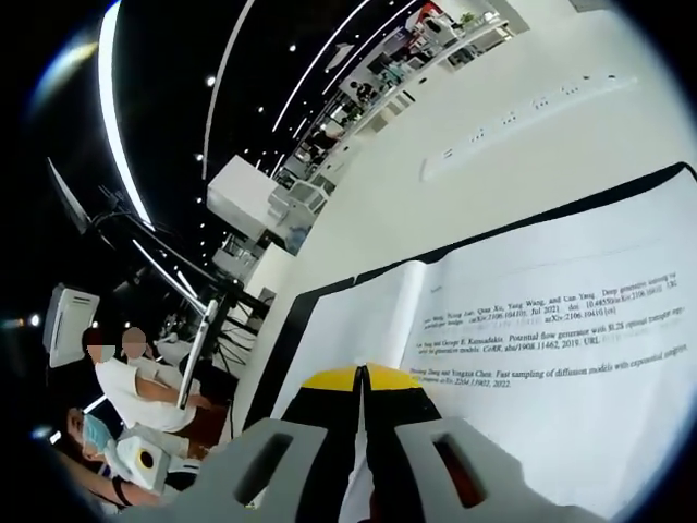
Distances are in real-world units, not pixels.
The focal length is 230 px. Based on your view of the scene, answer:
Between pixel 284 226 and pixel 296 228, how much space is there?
1.042 ft

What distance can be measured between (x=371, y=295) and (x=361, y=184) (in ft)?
1.218

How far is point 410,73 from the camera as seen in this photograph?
6.416ft

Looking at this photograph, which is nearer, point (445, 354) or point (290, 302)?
point (445, 354)

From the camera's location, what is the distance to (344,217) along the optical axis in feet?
1.479

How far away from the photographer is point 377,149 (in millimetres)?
610

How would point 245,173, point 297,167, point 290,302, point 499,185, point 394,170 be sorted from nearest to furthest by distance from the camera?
1. point 499,185
2. point 394,170
3. point 290,302
4. point 245,173
5. point 297,167

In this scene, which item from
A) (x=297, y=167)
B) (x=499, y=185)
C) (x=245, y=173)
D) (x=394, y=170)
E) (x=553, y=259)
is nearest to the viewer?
(x=553, y=259)

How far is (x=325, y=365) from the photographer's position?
199 mm

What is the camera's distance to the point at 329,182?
2976 millimetres

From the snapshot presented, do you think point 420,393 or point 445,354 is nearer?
point 420,393

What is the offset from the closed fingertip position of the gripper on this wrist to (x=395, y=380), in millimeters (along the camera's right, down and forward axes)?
(13, -12, -35)

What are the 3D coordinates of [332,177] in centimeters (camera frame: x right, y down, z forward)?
(-30.8, -111.2, 269.3)

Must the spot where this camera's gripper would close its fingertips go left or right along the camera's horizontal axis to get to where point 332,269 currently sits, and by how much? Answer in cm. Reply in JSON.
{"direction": "left", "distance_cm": 4.0}

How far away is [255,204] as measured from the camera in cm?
397.2

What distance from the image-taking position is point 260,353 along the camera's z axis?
16.33 inches

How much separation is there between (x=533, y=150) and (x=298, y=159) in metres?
5.354

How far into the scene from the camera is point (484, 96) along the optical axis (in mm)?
247

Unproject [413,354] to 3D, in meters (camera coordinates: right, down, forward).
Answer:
(0.031, 0.048, 0.117)

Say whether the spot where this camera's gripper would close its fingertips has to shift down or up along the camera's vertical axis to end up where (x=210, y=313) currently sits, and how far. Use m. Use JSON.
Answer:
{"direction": "down", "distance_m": 0.034}

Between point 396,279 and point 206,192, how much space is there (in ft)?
16.369

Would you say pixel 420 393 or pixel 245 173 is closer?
pixel 420 393

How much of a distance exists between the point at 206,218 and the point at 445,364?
5.531m

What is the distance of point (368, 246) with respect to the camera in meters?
0.276

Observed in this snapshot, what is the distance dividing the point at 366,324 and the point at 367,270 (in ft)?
0.246

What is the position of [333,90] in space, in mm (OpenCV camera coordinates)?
(-559, -4135, 4236)

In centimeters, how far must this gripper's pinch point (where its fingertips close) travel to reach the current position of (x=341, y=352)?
6.8
